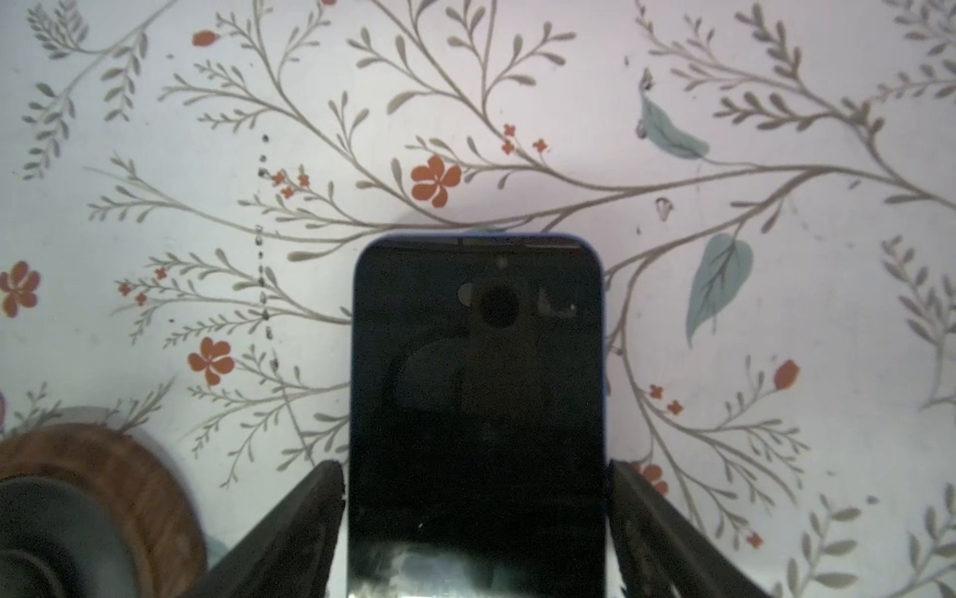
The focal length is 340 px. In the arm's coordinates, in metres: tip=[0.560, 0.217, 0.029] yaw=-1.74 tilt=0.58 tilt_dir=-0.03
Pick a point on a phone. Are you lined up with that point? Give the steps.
Phone: at (476, 455)
Spot straight below the gripper: (470, 480)
Offset right in the image ≈ 0.002 m
Offset up in the image ≈ 0.007 m
Image right, in the arm's axes = (cos(yaw), sin(yaw)) = (cos(-1.74), sin(-1.74)) = (-0.168, -0.986)
Image up, in the arm's axes = (-sin(yaw), cos(yaw)) = (0.986, -0.168)
Move = offset right * image right + offset up * image up = 0.002 * (-0.168, -0.986) + 0.007 * (0.986, -0.168) = (0.007, -0.003) m
Target = tip + move = (0.560, 0.217) + (0.007, -0.003) = (0.567, 0.214) m
Length of the move = sqrt(0.007^2 + (-0.003)^2) = 0.008 m
Lined up (within 0.02 m)? 0.008 < 0.02, so yes
